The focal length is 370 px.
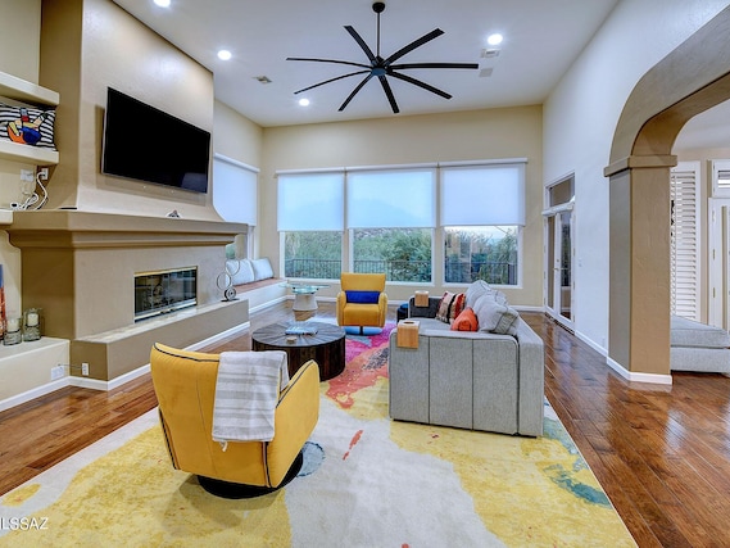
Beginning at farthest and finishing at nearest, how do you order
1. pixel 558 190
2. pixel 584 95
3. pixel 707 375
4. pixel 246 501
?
pixel 558 190 > pixel 584 95 > pixel 707 375 > pixel 246 501

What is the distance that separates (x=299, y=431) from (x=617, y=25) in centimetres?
530

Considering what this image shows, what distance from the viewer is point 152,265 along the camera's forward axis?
14.1 ft

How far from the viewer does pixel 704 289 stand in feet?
17.3

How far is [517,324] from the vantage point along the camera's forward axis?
299 centimetres

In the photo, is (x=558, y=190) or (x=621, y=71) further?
(x=558, y=190)

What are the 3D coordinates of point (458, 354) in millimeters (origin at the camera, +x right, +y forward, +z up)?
(682, 2724, -594)

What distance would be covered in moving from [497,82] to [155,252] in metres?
5.84

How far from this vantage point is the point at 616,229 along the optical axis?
411cm

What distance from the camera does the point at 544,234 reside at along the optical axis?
7.22 m

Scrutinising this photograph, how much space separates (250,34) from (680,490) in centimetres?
596

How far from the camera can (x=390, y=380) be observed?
286 cm

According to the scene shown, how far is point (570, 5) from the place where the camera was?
422 centimetres

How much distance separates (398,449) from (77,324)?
3210mm

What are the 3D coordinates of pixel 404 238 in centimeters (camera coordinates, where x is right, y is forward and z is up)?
(85, 799, 78)

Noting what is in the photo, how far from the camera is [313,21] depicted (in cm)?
437

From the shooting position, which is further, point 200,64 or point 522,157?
point 522,157

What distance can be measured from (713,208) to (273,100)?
7086 millimetres

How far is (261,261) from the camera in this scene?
8.27 meters

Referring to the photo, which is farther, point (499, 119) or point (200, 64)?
point (499, 119)

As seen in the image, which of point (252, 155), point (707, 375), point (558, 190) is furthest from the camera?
point (252, 155)

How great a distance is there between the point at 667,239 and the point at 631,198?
1.70ft

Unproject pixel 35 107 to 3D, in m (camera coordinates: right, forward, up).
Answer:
(-3.32, 3.53, 1.68)
